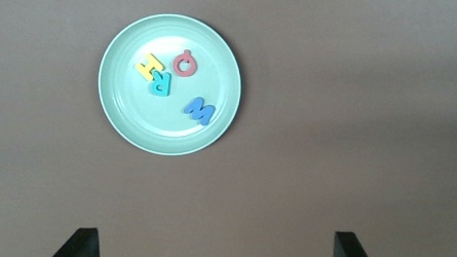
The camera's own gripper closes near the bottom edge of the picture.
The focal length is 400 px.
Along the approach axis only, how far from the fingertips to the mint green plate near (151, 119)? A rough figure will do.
~42 centimetres

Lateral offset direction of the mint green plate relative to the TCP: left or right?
Left

